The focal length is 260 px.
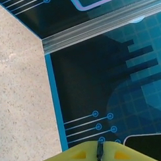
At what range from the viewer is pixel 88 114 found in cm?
73.9

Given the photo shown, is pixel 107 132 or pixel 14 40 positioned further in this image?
pixel 107 132

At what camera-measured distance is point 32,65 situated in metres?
0.66

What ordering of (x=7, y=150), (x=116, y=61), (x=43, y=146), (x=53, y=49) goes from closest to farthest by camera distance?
(x=7, y=150) → (x=43, y=146) → (x=116, y=61) → (x=53, y=49)

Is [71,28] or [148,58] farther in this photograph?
[71,28]

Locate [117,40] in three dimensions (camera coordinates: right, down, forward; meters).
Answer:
(0.113, -0.121, 0.768)

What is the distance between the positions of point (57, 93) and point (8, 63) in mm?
256

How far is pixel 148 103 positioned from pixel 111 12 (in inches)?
11.52

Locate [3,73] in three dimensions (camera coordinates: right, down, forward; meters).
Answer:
(-0.153, -0.014, 0.519)

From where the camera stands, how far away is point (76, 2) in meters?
0.69

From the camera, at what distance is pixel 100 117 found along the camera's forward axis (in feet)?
2.38

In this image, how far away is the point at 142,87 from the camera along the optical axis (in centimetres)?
70.4

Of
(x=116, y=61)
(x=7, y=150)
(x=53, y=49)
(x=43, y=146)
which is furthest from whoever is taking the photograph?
(x=53, y=49)

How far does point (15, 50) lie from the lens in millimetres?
602

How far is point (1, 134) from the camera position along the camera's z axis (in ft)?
1.49

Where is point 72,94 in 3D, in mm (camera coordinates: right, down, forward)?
(-24, 41, 775)

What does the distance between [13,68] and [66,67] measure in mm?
262

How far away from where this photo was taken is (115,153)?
0.269ft

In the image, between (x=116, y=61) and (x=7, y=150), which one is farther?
(x=116, y=61)

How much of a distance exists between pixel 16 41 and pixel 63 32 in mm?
214

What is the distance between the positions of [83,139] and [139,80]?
0.23 m

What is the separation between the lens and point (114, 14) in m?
0.76

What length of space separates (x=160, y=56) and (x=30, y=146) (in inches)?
16.61
